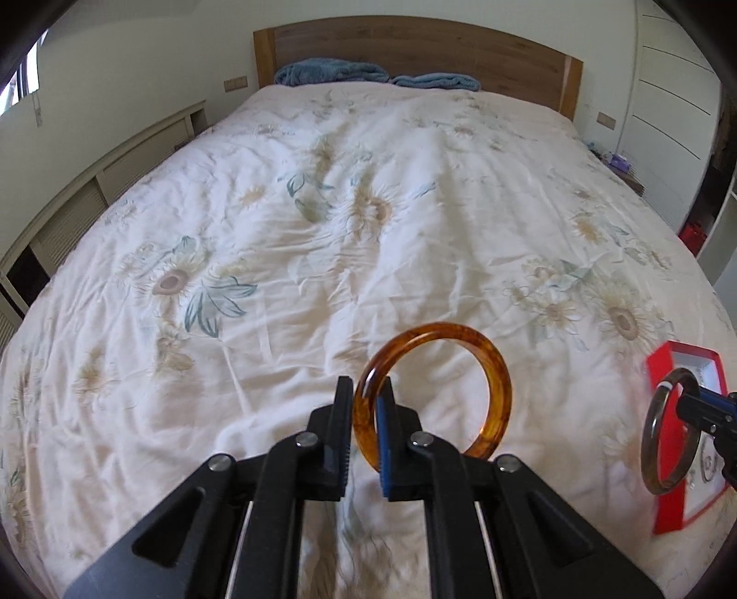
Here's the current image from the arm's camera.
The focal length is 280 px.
Can the camera see the floral white quilt right now?
=> Yes.
